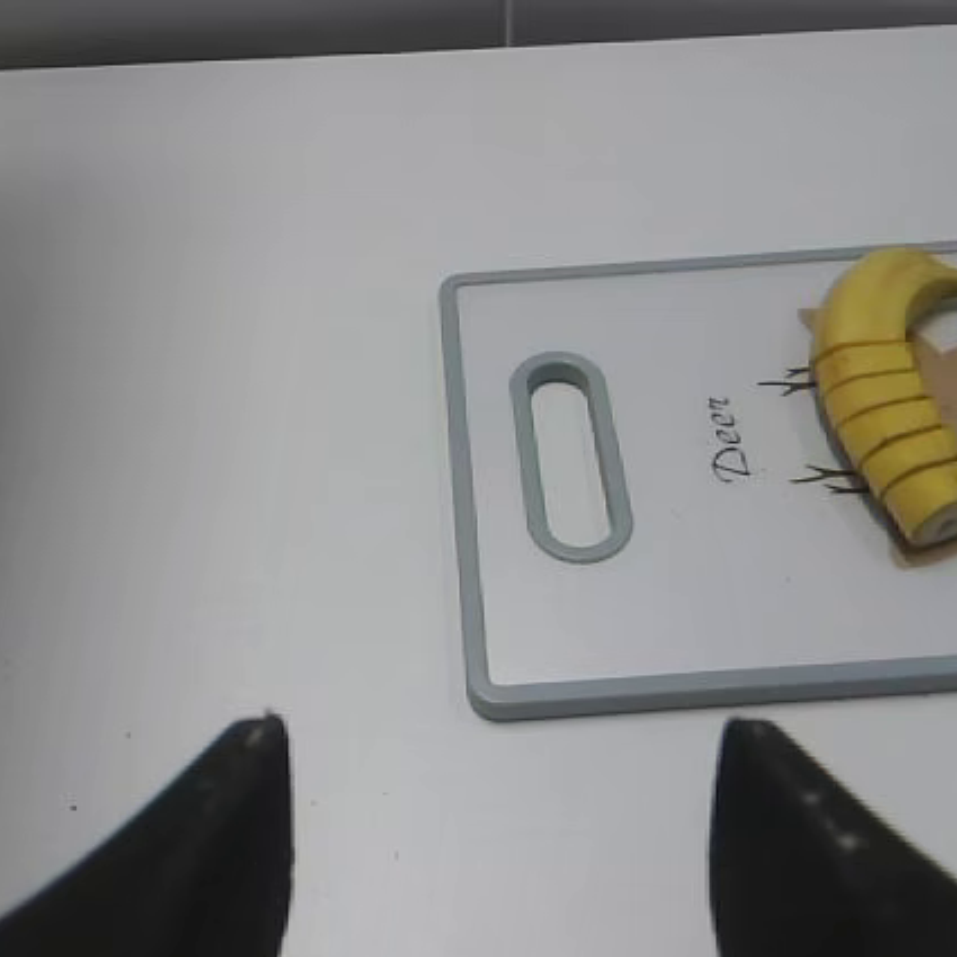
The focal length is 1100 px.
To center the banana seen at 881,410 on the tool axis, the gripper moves 146 mm to the right and 39 mm down.
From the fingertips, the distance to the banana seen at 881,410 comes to 337 mm.
